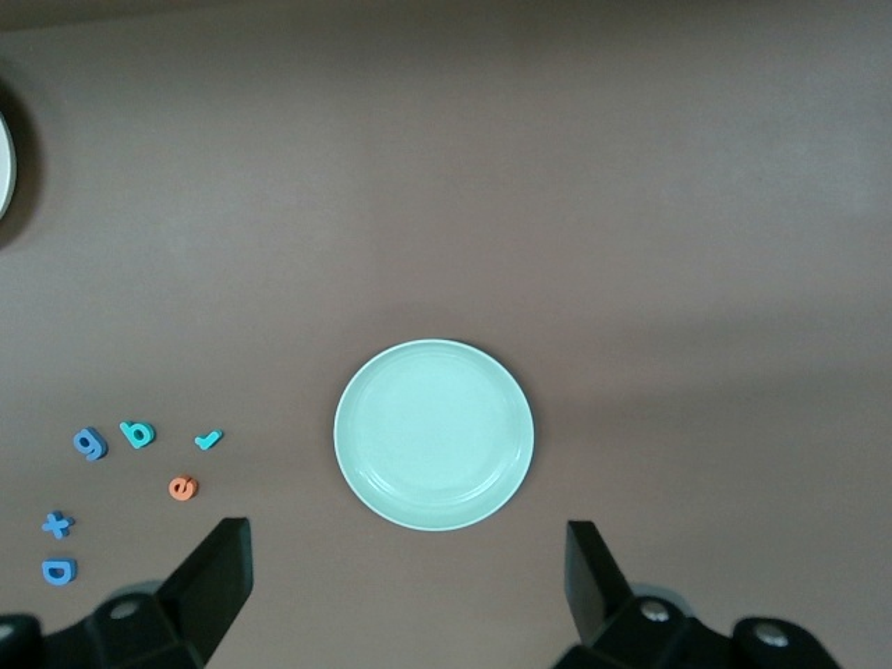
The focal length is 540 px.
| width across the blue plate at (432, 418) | 20 cm |
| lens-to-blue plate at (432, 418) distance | 56 cm |
